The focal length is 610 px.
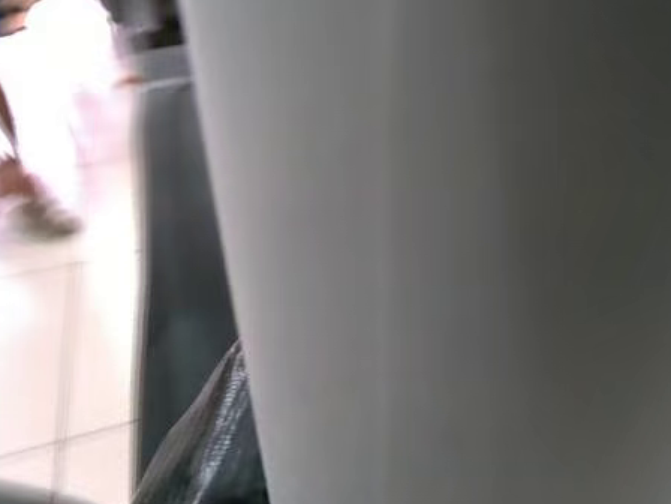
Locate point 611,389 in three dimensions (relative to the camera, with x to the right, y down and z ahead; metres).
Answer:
(0.023, 0.011, 0.048)

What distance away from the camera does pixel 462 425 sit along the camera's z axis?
2.11 inches

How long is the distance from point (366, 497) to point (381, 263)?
0.028 metres

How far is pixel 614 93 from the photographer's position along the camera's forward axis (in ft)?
0.126

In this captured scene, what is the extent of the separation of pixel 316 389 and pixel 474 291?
0.019 metres

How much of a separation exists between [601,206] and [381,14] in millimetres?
20

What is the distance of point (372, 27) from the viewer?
0.124 ft

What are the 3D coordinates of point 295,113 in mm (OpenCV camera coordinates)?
(-3, -10, 44)

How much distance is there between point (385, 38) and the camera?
38mm

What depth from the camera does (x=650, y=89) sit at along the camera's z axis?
37mm

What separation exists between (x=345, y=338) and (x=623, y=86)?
2.9 centimetres

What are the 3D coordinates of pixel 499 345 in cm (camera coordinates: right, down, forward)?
(1.3, 0.8, 4.8)

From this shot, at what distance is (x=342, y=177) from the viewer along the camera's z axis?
45mm

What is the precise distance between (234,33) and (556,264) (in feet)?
0.094

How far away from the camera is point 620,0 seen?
0.035m

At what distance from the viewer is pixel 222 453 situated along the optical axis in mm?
63

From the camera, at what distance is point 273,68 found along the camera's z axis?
4.3 cm

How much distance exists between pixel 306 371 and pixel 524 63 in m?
0.033
